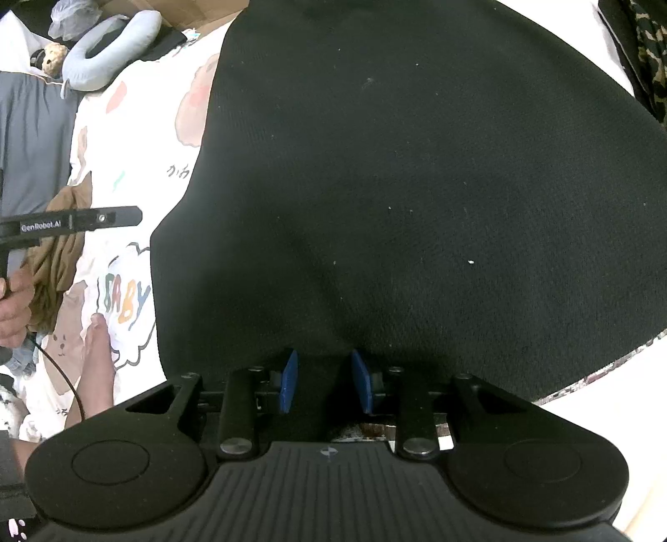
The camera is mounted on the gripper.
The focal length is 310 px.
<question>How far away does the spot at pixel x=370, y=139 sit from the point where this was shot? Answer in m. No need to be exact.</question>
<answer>Around 0.16 metres.</answer>
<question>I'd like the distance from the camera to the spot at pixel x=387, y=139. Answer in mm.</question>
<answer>Around 156 millimetres.</answer>
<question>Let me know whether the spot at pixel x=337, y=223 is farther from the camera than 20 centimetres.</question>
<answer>No.</answer>
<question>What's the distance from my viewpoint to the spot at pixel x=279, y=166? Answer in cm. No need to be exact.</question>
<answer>Around 19 centimetres.</answer>
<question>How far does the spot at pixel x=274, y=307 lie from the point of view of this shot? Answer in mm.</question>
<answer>Around 154 millimetres.</answer>
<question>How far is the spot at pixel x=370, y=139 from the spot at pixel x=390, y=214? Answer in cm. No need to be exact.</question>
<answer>Around 6 centimetres.</answer>
